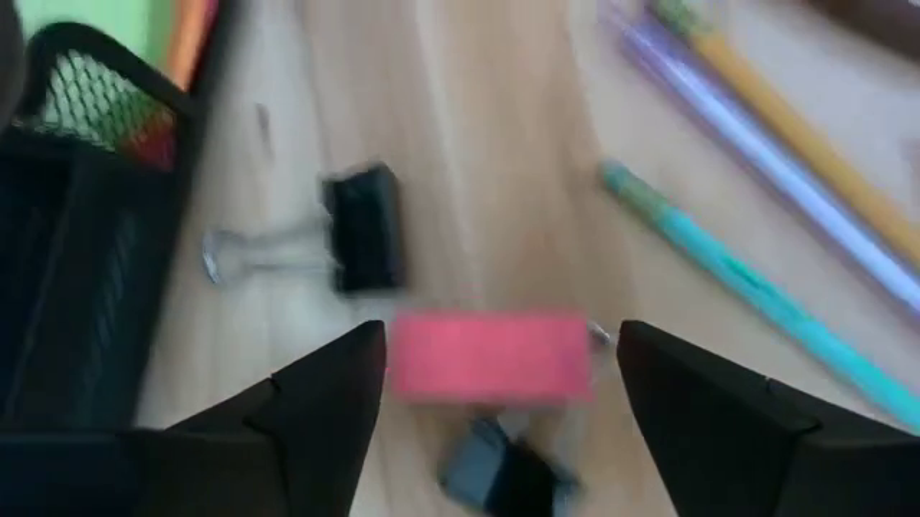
Question: If the photo were a map with north at the top, would the yellow pencil @ 802,138 be south of the teal pencil @ 886,392?
Answer: no

Question: To bring the yellow pencil @ 802,138 and the gripper together by moving only the yellow pencil @ 802,138, which way should it go in the camera view: left or right?
Answer: left

Question: In a left-right mirrored copy of this photo, which side shows the yellow pencil @ 802,138, right or left?
Answer: left

